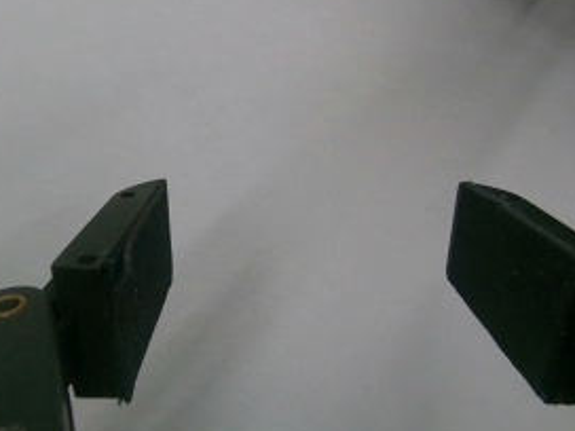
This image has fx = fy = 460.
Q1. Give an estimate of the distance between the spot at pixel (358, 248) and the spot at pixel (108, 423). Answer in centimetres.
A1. 10.7

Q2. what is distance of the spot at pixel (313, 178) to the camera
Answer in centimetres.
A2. 19.4

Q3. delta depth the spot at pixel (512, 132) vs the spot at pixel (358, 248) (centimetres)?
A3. 6.4

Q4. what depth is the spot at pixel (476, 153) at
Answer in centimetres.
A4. 23.1

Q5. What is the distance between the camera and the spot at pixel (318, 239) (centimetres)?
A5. 18.1

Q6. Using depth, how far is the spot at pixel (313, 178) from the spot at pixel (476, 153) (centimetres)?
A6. 9.2

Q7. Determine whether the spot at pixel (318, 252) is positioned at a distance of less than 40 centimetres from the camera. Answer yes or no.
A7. yes

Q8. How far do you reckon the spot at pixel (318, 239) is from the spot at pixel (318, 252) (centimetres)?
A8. 0.5

